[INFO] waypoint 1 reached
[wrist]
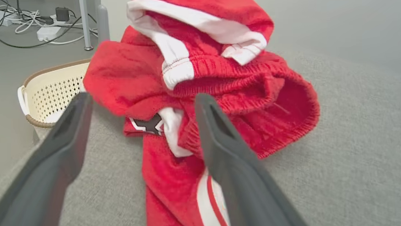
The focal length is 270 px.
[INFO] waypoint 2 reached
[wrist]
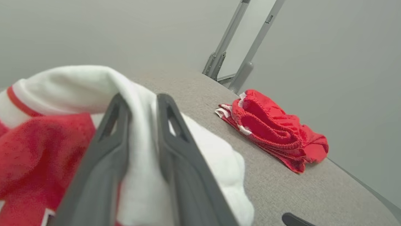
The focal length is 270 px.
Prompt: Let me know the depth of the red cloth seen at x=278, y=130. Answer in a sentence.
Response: From the viewpoint of this photo, the red cloth seen at x=278, y=130 is 45.1 centimetres away.

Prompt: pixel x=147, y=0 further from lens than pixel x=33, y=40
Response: yep

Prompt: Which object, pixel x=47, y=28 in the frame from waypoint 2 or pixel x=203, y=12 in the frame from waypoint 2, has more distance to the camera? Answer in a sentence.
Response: In terms of distance to the camera, between pixel x=47, y=28 in the frame from waypoint 2 and pixel x=203, y=12 in the frame from waypoint 2 the larger belongs to pixel x=203, y=12 in the frame from waypoint 2.

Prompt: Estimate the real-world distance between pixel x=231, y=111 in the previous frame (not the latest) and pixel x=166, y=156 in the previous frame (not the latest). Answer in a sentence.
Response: Taking depth into account, pixel x=231, y=111 in the previous frame (not the latest) and pixel x=166, y=156 in the previous frame (not the latest) are 7.1 centimetres apart.

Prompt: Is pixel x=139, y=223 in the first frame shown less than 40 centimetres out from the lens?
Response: yep

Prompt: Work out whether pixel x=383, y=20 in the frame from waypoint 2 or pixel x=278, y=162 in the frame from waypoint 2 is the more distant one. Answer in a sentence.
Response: Between pixel x=278, y=162 in the frame from waypoint 2 and pixel x=383, y=20 in the frame from waypoint 2, the one that lies farther from the camera is pixel x=383, y=20 in the frame from waypoint 2.

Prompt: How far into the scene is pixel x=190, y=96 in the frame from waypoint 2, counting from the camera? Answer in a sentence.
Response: Along the camera's viewing axis, pixel x=190, y=96 in the frame from waypoint 2 is 49.0 centimetres out.

